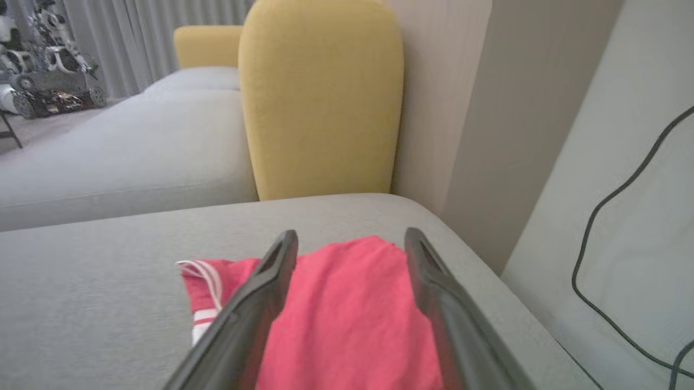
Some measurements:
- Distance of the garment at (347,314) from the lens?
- The garment at (347,314) sits about 0.21 meters away.
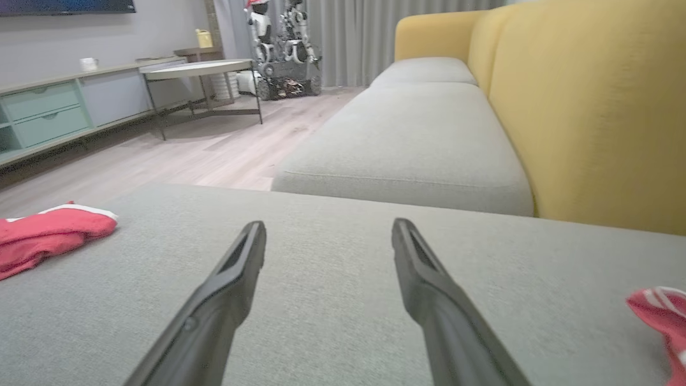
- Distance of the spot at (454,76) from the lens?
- The spot at (454,76) sits about 1.77 meters away.
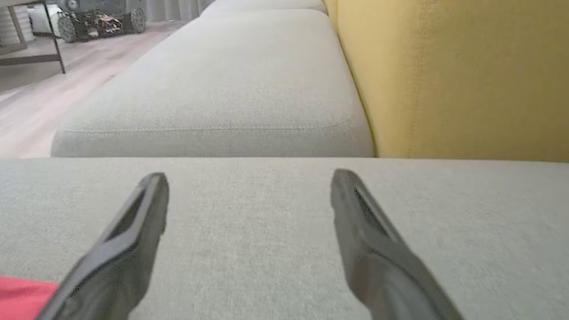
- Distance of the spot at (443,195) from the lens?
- The spot at (443,195) sits about 0.39 meters away.
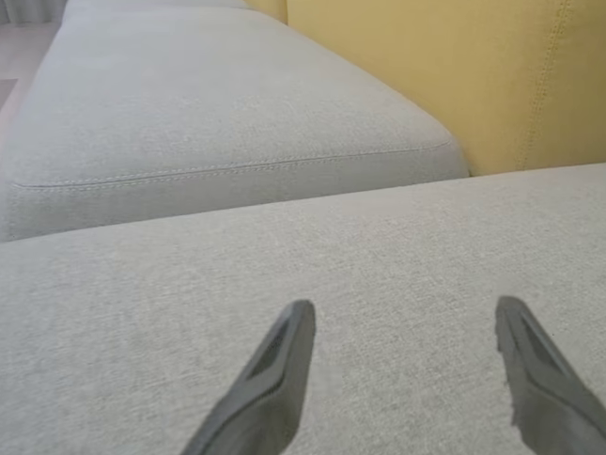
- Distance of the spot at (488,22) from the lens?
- The spot at (488,22) sits about 0.61 meters away.
